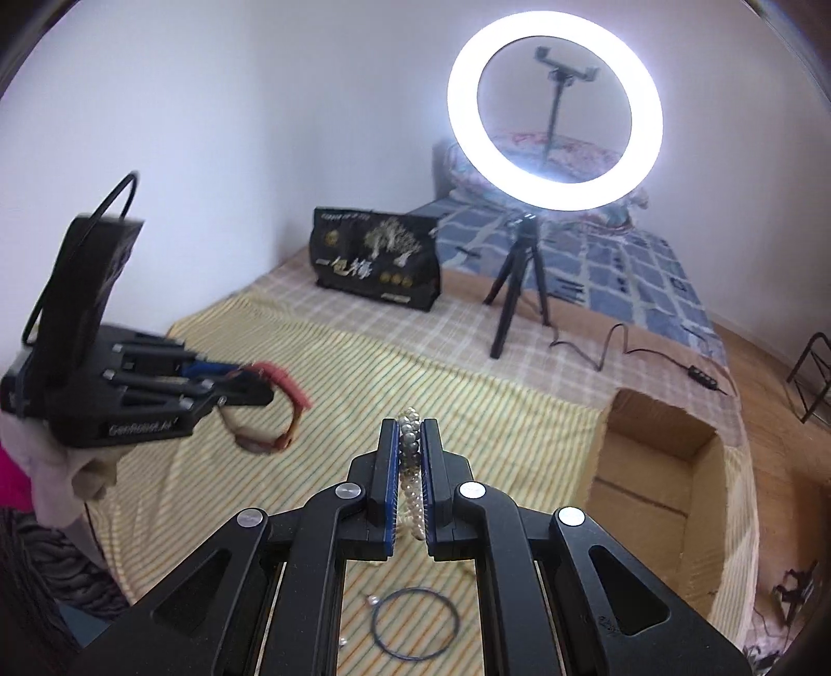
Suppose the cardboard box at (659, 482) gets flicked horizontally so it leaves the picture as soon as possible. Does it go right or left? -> right
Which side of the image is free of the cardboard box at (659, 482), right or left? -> left
